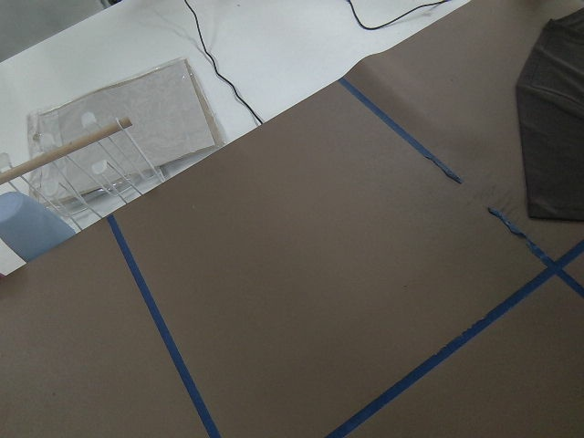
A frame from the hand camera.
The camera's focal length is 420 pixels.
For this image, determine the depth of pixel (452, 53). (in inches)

25.9

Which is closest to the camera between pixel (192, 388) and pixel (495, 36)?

pixel (192, 388)

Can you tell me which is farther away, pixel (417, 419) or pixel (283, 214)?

pixel (283, 214)

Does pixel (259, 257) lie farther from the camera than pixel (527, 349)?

Yes

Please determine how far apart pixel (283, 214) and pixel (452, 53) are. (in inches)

14.8

